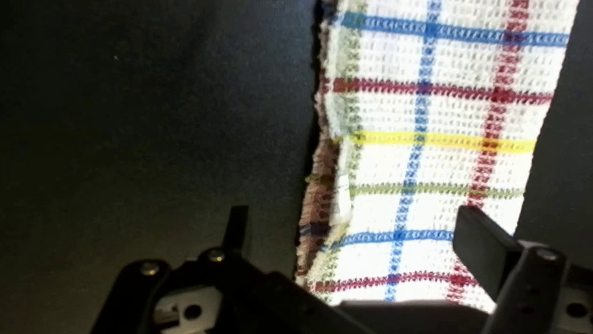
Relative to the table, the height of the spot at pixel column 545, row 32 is 22 mm.
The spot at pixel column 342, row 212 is 19 mm above the table.
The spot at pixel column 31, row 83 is 0 mm above the table.
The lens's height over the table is 187 mm.
